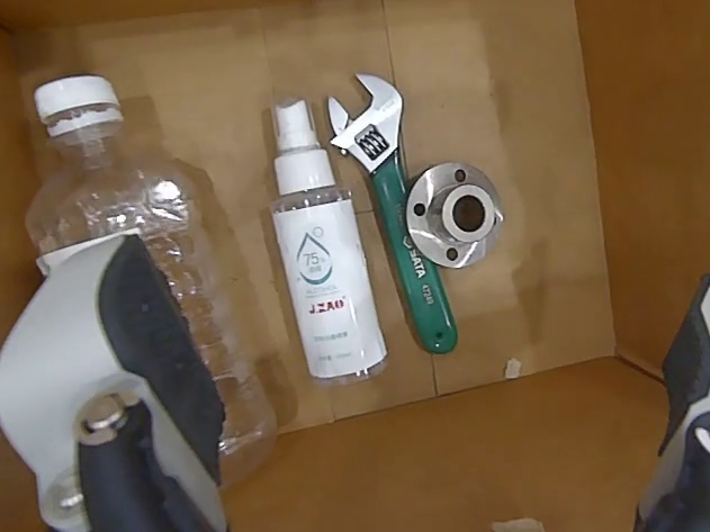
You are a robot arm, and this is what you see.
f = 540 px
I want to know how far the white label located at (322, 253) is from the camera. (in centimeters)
Estimated at 26.0 centimeters.
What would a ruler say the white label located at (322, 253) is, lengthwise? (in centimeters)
Approximately 8.4 centimeters.
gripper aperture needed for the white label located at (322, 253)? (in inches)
1.5 inches wide.
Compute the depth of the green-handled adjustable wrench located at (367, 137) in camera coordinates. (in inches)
Its depth is about 11.0 inches.
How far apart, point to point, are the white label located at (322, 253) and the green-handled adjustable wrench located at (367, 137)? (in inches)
It comes to 2.6 inches.
